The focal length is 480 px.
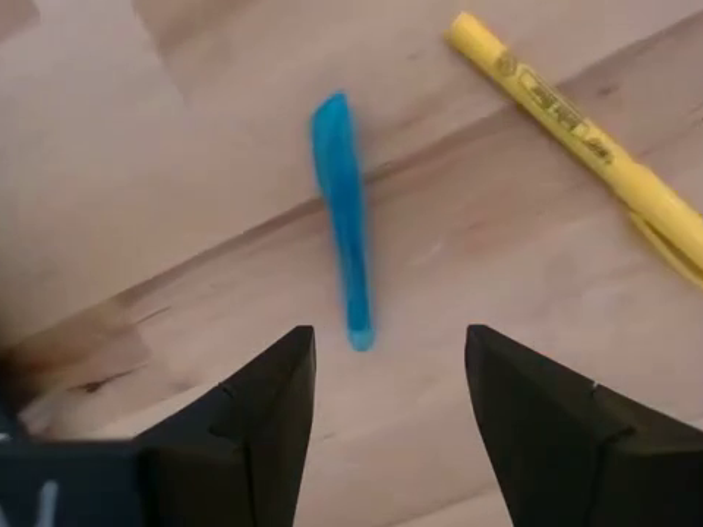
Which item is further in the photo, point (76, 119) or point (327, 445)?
point (327, 445)

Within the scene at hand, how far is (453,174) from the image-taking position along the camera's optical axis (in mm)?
161

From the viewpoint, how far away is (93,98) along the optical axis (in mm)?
157

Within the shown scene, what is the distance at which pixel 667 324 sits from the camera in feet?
0.57

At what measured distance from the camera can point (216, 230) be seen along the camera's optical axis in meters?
0.17

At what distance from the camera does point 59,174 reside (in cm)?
16.4

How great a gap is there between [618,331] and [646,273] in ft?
0.08

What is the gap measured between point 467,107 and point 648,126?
2.36 inches

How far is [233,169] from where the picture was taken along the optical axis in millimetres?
162

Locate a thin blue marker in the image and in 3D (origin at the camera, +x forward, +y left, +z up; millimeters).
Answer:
(344, 236), at (160, 2, 9)

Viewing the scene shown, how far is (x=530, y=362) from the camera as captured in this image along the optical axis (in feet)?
0.28

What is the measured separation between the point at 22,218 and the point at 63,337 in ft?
0.15

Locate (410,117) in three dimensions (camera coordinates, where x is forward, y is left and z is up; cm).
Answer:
(15.7, -2.0, 4.8)

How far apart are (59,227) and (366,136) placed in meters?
0.11

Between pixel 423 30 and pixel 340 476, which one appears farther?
pixel 340 476

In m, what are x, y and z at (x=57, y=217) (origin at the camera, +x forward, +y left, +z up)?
(0.168, 0.105, 0.016)

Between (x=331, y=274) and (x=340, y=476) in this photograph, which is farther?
(x=340, y=476)

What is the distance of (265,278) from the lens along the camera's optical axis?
172 mm
